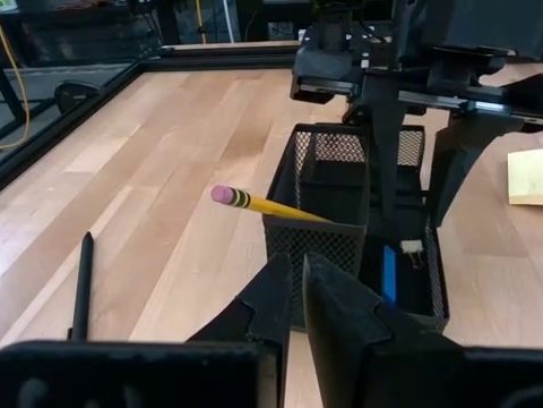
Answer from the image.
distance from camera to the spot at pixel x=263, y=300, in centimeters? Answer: roughly 7.3 centimeters
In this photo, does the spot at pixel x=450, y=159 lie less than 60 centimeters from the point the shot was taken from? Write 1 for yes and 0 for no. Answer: 1
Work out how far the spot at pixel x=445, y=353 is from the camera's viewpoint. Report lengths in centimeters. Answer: roughly 3.7 centimeters
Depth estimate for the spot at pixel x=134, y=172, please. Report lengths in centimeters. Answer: roughly 42.6 centimeters
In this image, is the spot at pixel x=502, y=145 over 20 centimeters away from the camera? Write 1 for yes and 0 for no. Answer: 1
